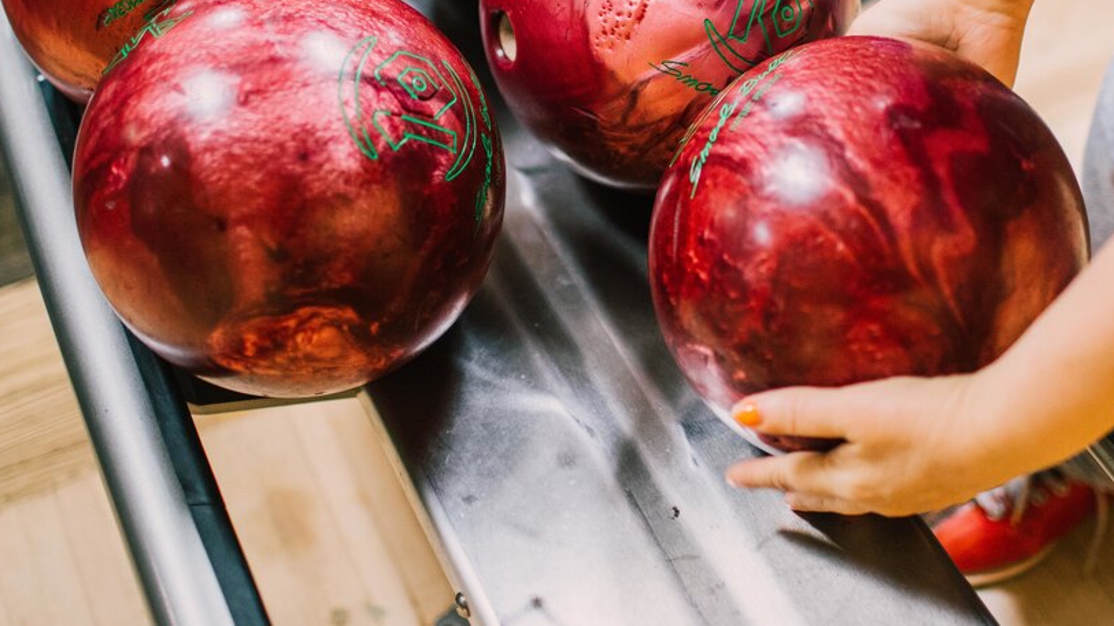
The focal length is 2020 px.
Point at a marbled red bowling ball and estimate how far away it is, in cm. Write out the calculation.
Position in the image: (858, 222)
Opposite edges: (652, 282), (1066, 162)
Apparent span = sqrt((1066 - 652)^2 + (282 - 162)^2) = 431 px
Real span ≈ 21.6 cm
Distance = focal length * real span / apparent span = 2020 * 21.6 / 431 = 101.2 cm
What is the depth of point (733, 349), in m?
1.022
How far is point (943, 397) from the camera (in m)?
0.964
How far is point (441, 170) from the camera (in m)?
1.081
